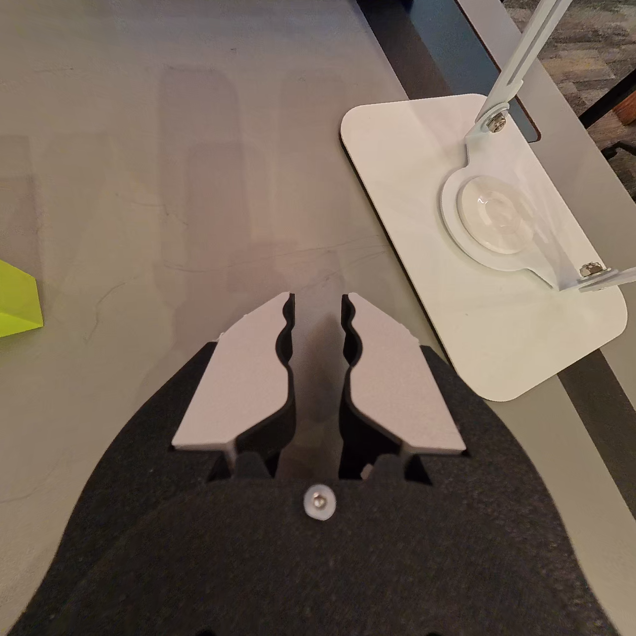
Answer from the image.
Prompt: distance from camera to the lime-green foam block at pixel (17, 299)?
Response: 113mm from the camera.

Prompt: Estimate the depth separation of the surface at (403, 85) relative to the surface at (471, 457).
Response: 161mm more distance.

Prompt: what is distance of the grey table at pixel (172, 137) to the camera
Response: Depth: 164mm.

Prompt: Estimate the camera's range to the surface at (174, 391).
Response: About 75mm.

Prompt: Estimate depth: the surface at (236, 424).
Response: Estimated at 67mm.

